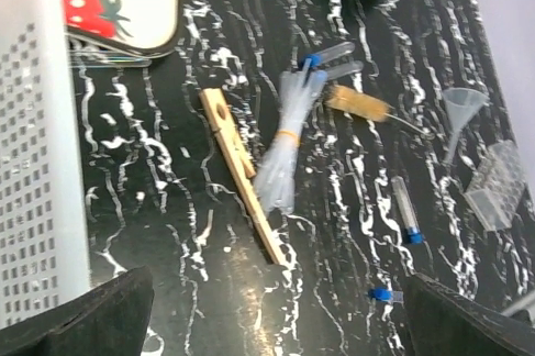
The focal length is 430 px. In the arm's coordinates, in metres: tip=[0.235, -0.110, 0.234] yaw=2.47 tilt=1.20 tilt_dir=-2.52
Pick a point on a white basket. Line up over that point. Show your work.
White basket: pixel (9, 223)
Going straight down, the gripper lands at: (112, 305)
Error right in the picture ≈ -0.077 m
Error up in the picture ≈ 0.046 m
Picture right, in the arm's axes = (cos(yaw), sin(yaw)) = (cos(2.47), sin(2.47)) = (-0.783, 0.622)
Picture up, in the arm's axes = (-sin(yaw), cos(yaw)) = (-0.622, -0.783)
Move = error right · picture right + error up · picture up = -0.077 · (-0.783, 0.622) + 0.046 · (-0.622, -0.783) = (0.032, -0.084) m
Goal = tip + move = (0.235, -0.110) + (0.032, -0.084) = (0.267, -0.194) m
Length of the move = √(0.032² + (-0.084)²) = 0.090 m
Lined up already (within 0.02 m)? 0.090 ≥ 0.02, so no
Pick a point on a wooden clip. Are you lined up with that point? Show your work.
Wooden clip: pixel (221, 121)
Going straight down, the gripper lands at: (112, 305)
Error right in the picture ≈ 0.076 m
Error up in the picture ≈ 0.171 m
Picture right, in the arm's axes = (cos(yaw), sin(yaw)) = (cos(2.47), sin(2.47)) = (-0.783, 0.622)
Picture up, in the arm's axes = (-sin(yaw), cos(yaw)) = (-0.622, -0.783)
Move = error right · picture right + error up · picture up = 0.076 · (-0.783, 0.622) + 0.171 · (-0.622, -0.783) = (-0.166, -0.087) m
Goal = tip + move = (0.235, -0.110) + (-0.166, -0.087) = (0.069, -0.197) m
Length of the move = √((-0.166)² + (-0.087)²) = 0.187 m
Lined up (within 0.02 m)? 0.187 ≥ 0.02, so no
